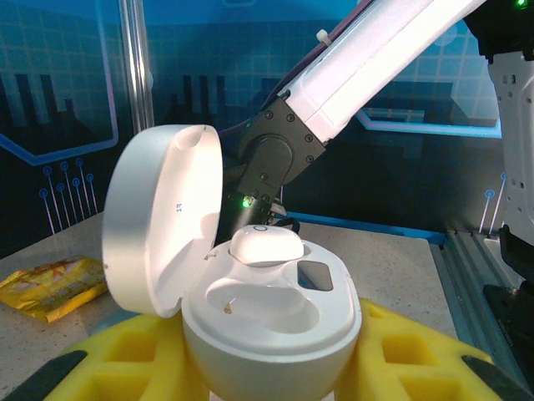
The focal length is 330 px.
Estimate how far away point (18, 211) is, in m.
0.57
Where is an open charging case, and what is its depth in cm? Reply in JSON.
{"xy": [272, 322], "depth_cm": 7.0}
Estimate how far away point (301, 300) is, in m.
0.07
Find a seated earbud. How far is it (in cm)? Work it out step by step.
Position in the image: (264, 245)
Edge pixels: (230, 245), (303, 245)
Apparent span = 303 - 230 = 73 px
True span ≈ 2.0 cm
Distance from the camera = focal length × true span / apparent span = 330 × 2.0 / 73 = 9.0 cm
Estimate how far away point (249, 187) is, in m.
0.27
